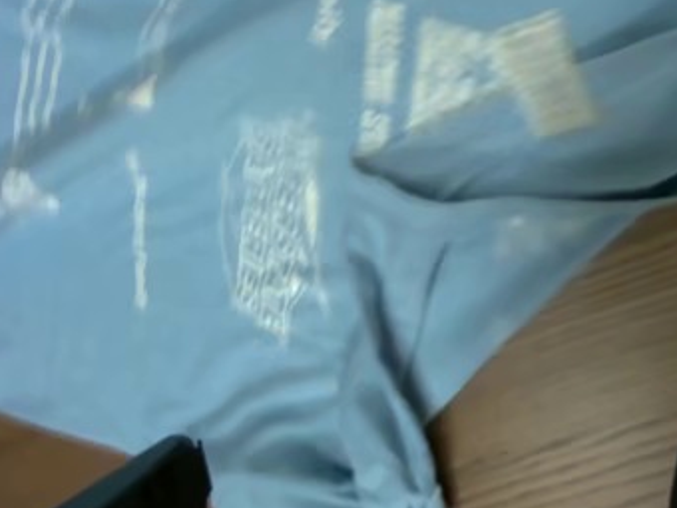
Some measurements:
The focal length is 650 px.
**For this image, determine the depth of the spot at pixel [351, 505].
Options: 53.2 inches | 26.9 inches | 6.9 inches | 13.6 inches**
13.6 inches

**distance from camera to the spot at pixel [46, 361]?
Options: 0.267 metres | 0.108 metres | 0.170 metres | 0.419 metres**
0.419 metres

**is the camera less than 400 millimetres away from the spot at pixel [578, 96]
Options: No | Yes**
Yes

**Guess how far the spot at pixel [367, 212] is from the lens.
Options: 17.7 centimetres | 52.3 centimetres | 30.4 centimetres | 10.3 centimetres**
30.4 centimetres

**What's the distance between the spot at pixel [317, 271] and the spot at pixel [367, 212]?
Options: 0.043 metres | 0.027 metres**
0.043 metres

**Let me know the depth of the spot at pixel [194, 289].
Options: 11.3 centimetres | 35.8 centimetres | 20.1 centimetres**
35.8 centimetres

